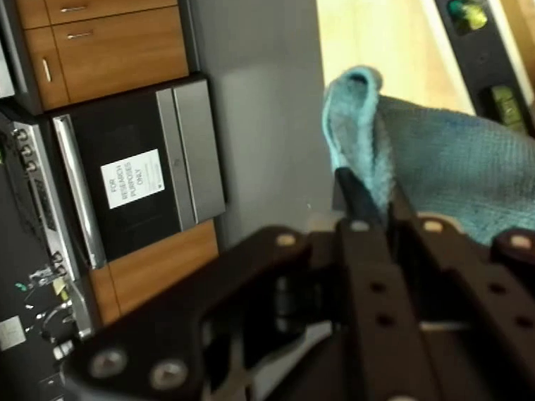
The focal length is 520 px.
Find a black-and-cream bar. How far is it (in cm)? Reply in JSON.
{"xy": [478, 27], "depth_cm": 26.6}
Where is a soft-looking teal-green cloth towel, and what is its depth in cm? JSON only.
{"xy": [499, 179], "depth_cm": 17.6}
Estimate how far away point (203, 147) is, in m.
2.61
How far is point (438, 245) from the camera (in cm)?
11.9
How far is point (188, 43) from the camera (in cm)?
250.8
